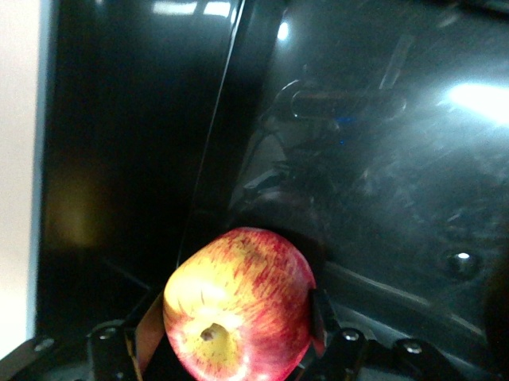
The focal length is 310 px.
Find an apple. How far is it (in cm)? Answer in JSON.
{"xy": [237, 307], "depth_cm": 12.3}
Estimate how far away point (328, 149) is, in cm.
16.1
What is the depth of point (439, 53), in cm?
13.6
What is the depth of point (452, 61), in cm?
13.5
